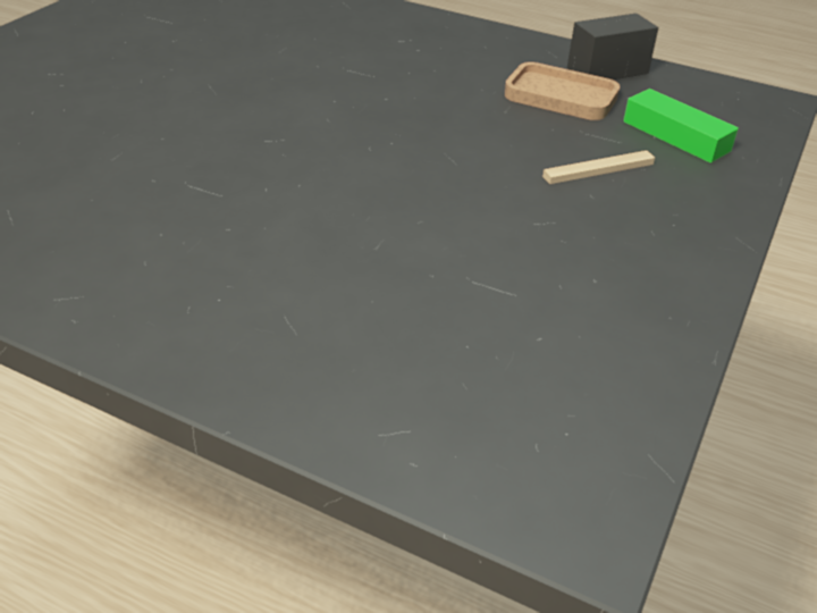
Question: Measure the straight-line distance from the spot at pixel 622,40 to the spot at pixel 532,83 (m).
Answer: 0.097

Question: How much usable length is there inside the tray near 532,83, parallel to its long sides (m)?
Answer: 0.091

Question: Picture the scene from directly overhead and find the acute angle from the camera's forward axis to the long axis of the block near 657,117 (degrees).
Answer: 44

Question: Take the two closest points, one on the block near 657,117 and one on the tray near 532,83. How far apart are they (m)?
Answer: 0.017

